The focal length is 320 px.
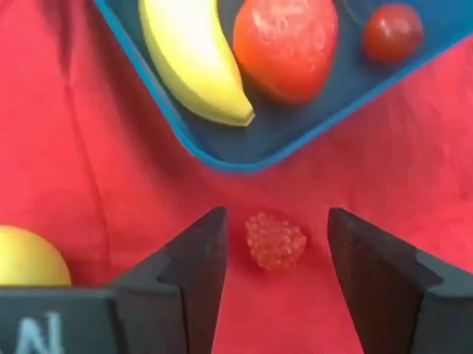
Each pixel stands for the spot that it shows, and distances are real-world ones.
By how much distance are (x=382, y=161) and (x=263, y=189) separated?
0.059 metres

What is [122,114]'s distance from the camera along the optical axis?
0.485ft

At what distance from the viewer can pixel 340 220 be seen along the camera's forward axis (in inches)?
3.73

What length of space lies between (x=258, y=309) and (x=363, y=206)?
68 mm

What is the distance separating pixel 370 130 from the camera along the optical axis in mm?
153

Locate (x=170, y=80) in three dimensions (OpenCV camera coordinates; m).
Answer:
(-0.026, -0.039, 0.129)

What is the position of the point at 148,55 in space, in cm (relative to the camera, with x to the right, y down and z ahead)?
(-3.8, -5.2, 13.7)

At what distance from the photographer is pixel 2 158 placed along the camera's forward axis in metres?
0.143

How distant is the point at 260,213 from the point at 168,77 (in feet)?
0.233

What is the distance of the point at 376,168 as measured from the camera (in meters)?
0.150

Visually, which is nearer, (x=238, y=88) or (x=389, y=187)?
(x=238, y=88)

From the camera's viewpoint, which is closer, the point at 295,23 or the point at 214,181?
the point at 295,23

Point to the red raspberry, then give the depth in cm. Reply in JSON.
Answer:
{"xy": [275, 241], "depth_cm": 14.1}

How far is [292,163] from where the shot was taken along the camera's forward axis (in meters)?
0.149

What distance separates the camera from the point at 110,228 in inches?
5.56

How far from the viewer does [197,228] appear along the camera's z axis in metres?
0.088

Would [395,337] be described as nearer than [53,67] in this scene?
Yes

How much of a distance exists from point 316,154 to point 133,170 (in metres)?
0.085
